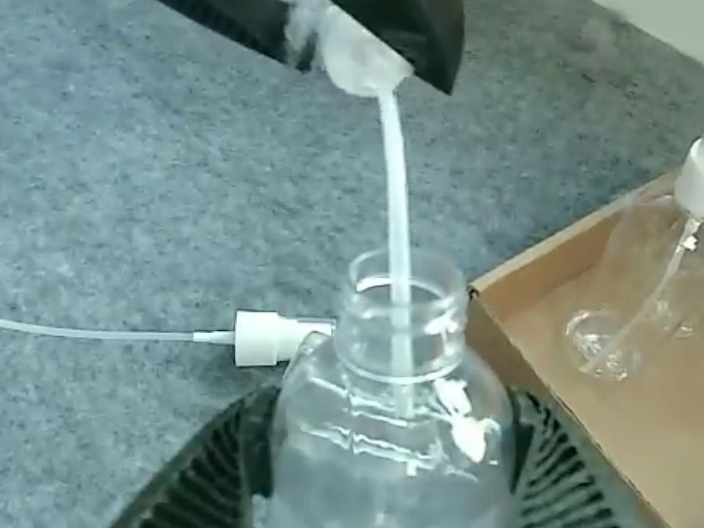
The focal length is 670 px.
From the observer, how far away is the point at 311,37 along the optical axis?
0.186 metres

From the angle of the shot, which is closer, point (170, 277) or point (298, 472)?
point (298, 472)

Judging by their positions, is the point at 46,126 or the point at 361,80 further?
the point at 46,126

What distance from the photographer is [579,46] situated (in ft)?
1.420

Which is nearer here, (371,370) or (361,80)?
(371,370)

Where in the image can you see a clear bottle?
[395,426]

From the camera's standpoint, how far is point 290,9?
0.182 m

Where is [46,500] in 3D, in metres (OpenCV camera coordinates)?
(-0.110, 0.086, 0.251)

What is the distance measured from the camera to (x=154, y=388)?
278mm

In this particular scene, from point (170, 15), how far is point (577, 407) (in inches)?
13.14

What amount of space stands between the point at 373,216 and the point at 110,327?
131 millimetres

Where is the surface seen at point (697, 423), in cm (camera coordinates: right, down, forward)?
(14.8, 6.9, 27.4)

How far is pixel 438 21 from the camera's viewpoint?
0.138 m

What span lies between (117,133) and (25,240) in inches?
3.02

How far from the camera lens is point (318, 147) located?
0.365m

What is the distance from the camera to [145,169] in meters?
0.350

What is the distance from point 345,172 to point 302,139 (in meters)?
0.033

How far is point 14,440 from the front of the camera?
0.865 feet
